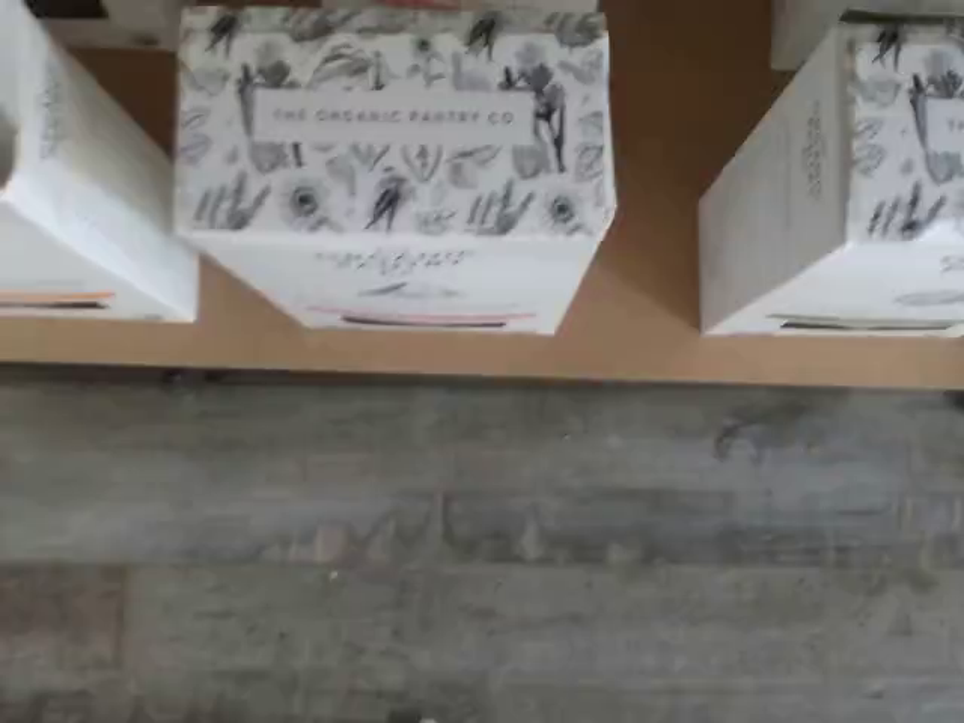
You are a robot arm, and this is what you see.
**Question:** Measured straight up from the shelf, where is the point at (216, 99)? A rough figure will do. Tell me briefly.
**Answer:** It's 0.18 m up.

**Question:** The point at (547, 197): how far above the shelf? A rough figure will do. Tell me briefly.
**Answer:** It's 0.19 m up.

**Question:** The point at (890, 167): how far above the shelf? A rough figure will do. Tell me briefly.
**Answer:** It's 0.19 m up.

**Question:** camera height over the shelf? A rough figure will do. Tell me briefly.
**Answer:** The camera is at 0.43 m.

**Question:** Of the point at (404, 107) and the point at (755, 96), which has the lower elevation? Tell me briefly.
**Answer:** The point at (755, 96) is lower.

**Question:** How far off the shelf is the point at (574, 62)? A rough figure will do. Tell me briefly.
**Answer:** It's 0.19 m up.

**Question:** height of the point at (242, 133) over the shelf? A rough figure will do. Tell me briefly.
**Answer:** It's 0.18 m up.

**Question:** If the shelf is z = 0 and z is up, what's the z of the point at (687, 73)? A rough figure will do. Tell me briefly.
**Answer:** It's 0.00 m up.

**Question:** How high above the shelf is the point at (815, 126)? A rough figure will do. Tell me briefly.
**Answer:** It's 0.17 m up.

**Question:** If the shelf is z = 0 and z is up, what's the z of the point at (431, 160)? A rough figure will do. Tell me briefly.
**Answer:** Its height is 0.19 m.

